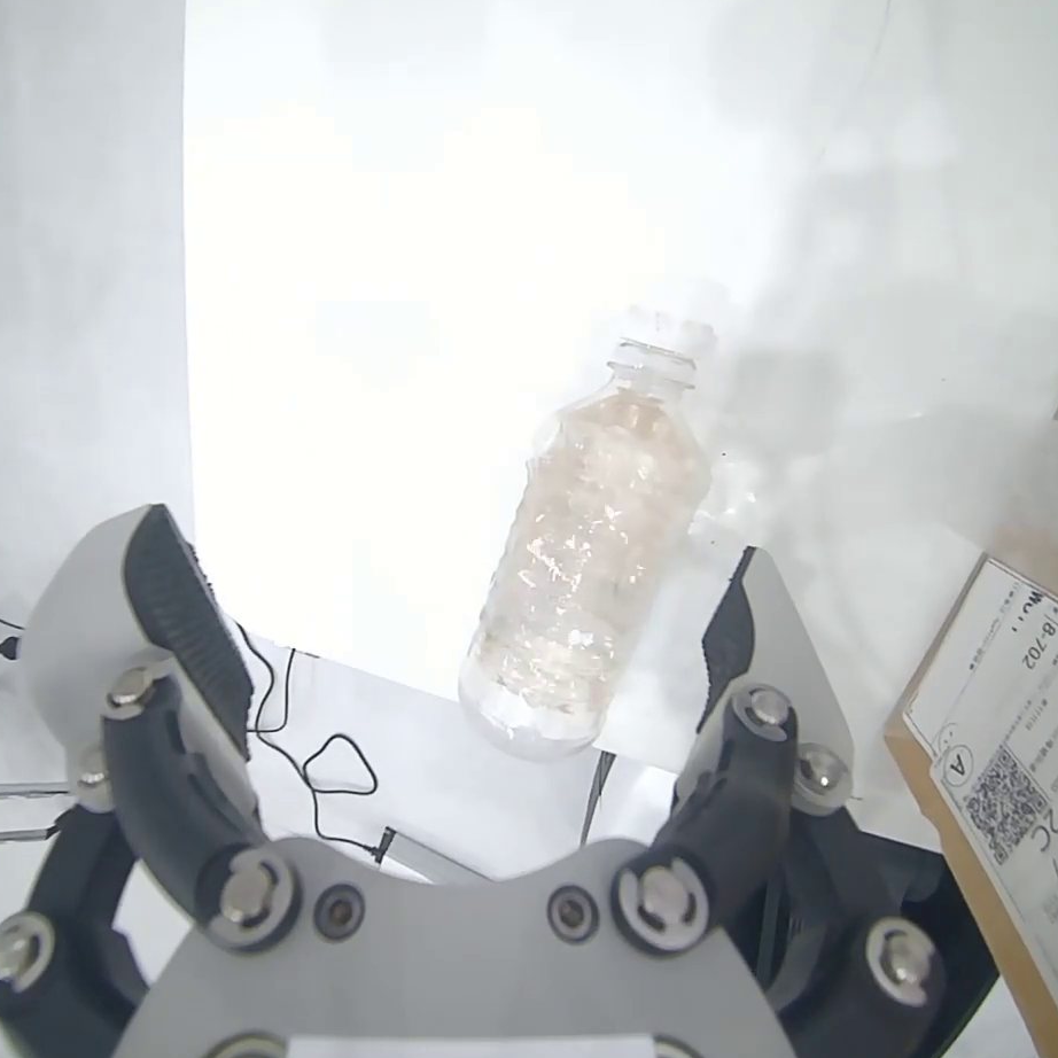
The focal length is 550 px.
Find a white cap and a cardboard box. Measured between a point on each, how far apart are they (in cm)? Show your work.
White cap: at (687, 337), depth ≈ 21.6 cm
Cardboard box: at (1034, 724), depth ≈ 15.7 cm
Offset in the image plane ≈ 16.3 cm
Depth offset = 21.6 − 15.7 = 5.9 cm
Total distance = √(offset in the image plane² + depth offset²) = √(16.3² + 5.9²) = 17.3 cm
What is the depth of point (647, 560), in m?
0.25
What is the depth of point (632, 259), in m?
0.21
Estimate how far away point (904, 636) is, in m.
0.23
